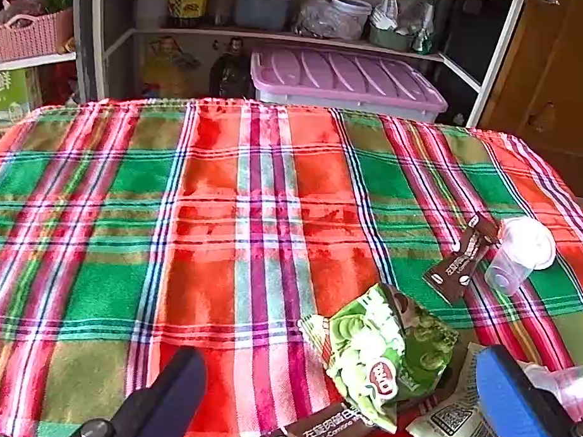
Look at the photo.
Query: Before I do anything, I need to know how wide the green snack wrapper is. Answer in cm. Digits only.
Result: 5.4
Query: Give me the depth of the green snack wrapper. Answer in cm. Digits only.
Result: 15.8
